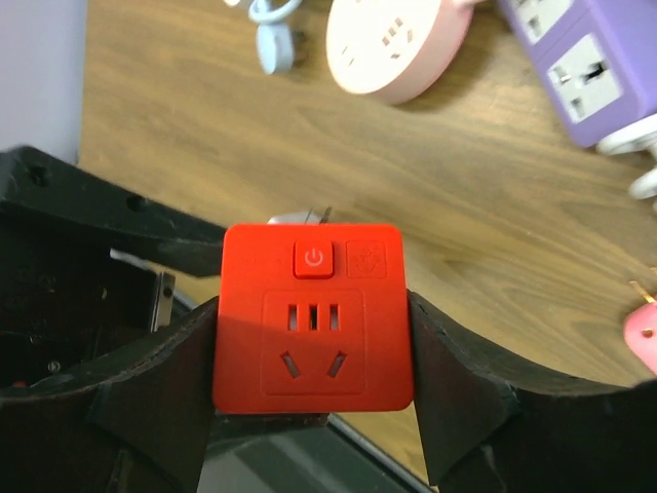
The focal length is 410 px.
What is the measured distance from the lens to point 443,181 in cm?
28.8

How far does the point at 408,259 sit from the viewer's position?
0.314m

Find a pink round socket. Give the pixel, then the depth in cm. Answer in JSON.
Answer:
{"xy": [395, 41], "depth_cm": 23.7}

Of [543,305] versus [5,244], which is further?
[543,305]

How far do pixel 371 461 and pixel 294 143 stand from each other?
295 millimetres

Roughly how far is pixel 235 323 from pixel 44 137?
1.988 feet

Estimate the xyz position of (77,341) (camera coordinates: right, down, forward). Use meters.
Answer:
(-0.098, 0.036, 0.155)

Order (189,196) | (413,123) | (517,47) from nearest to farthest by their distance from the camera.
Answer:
(517,47) < (413,123) < (189,196)

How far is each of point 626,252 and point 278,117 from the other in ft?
0.915

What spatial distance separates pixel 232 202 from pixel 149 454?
1.121 ft

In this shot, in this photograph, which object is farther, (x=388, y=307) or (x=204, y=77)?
(x=204, y=77)

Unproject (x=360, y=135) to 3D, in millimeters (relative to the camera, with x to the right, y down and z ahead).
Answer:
(24, -90, 318)

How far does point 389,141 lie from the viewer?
306mm

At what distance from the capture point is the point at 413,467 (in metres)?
0.344

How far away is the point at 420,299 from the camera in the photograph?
13.3 centimetres

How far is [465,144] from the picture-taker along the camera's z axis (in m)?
0.275

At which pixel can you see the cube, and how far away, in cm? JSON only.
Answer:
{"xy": [313, 318], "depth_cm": 12.9}

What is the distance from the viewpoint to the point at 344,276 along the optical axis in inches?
5.16

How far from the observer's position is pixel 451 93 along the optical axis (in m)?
0.275
